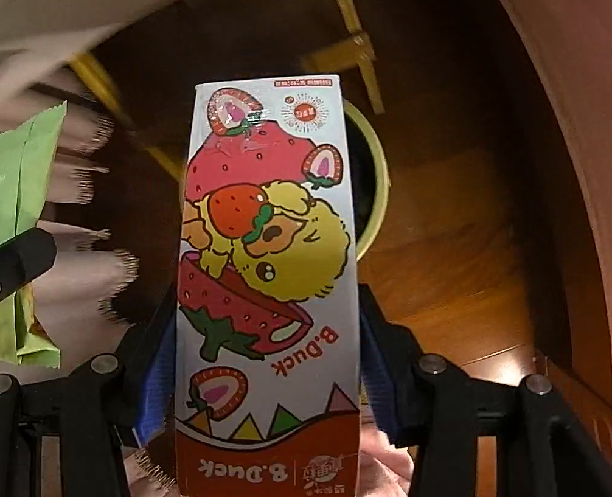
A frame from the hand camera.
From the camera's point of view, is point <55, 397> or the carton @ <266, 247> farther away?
the carton @ <266, 247>
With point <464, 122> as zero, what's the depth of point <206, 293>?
-0.439 m
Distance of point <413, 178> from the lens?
0.569 m
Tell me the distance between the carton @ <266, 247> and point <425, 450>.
0.068 m
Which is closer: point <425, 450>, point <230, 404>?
point <425, 450>
